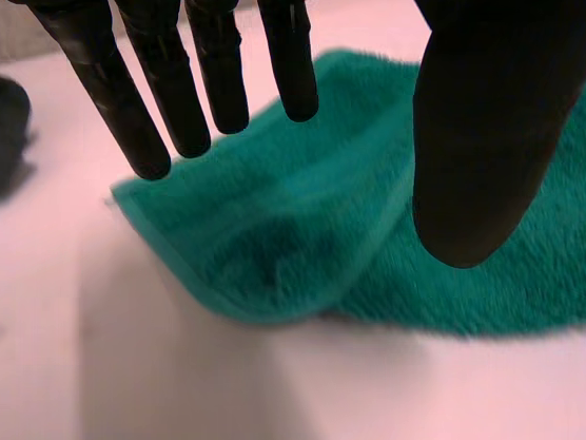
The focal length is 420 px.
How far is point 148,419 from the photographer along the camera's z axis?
0.13 metres

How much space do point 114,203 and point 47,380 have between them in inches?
4.33

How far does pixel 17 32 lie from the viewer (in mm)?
570

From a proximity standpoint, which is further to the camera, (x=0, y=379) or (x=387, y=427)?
(x=0, y=379)

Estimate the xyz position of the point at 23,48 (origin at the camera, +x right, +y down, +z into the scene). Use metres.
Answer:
(-0.388, -0.248, 0.583)

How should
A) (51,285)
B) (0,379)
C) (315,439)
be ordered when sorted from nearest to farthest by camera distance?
(315,439)
(0,379)
(51,285)

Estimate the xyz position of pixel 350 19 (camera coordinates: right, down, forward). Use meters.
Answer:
(0.071, -0.247, 0.507)

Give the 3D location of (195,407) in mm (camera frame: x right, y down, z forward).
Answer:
(-32, 62, 136)

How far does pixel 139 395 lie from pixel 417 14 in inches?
19.89

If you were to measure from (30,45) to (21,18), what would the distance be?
3.6cm

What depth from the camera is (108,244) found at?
0.21 metres

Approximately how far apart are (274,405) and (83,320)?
0.294 feet

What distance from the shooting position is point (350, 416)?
0.13 metres

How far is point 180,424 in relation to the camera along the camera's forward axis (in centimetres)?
13.2

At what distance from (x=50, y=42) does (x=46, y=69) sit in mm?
100

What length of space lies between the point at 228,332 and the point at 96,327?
0.06 metres

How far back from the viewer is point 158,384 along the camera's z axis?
0.470ft

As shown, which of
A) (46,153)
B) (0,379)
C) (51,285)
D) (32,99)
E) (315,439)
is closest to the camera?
(315,439)

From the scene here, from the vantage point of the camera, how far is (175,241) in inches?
7.93

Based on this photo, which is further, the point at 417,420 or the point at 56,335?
the point at 56,335

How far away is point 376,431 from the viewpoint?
0.13 metres

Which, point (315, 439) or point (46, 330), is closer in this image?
point (315, 439)

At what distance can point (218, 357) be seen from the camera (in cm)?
15.0
